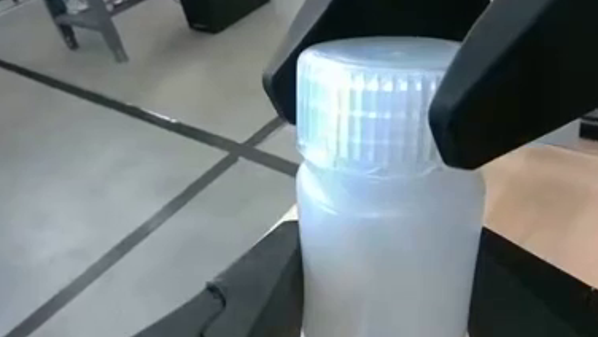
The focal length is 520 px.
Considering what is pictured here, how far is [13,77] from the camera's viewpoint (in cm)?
347.8

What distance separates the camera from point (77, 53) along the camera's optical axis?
3.589 metres

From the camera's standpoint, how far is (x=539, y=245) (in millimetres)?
273

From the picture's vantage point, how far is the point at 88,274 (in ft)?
6.098

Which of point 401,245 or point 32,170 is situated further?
point 32,170

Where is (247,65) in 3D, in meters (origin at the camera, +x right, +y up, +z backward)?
(-0.281, 0.575, -2.911)

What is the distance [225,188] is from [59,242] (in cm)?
64.8

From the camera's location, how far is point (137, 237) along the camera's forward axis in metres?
1.955

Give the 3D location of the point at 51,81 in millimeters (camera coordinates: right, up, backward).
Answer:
(-1522, 540, -3313)

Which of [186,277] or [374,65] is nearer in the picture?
[374,65]

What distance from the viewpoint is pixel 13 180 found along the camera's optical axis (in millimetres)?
2467

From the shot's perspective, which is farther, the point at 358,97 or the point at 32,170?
the point at 32,170

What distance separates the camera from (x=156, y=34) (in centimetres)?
355.0

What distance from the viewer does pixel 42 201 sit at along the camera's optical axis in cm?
227.6

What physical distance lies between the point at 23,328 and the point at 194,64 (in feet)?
5.791

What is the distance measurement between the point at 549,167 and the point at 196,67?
9.385 ft

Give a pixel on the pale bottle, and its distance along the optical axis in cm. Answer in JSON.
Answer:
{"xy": [388, 267], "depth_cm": 8.6}

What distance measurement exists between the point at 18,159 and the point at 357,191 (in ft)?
9.399
